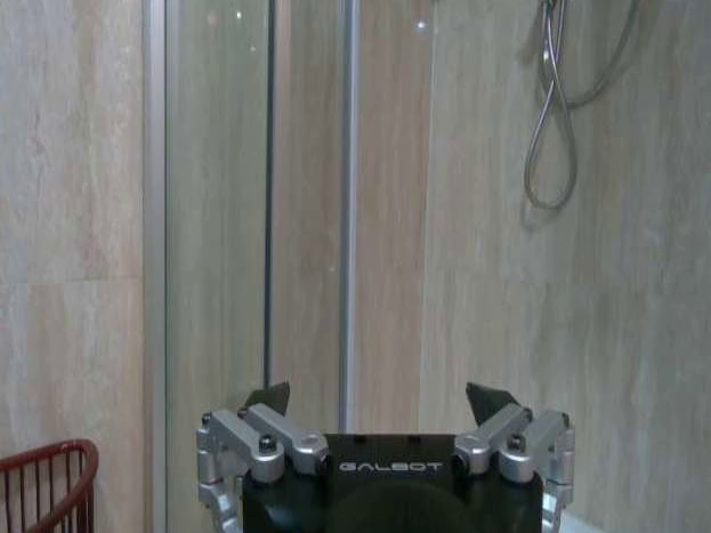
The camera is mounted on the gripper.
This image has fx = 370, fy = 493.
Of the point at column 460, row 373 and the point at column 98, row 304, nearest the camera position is the point at column 98, row 304.
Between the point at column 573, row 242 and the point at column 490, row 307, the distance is 25.3 cm.
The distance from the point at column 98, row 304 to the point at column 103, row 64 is 30.8 cm.
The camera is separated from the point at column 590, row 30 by 91.7 cm.
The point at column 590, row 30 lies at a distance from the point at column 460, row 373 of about 76.6 cm.
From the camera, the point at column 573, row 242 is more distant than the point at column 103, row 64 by 28.9 cm.
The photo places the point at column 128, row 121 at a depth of 66.7 cm.
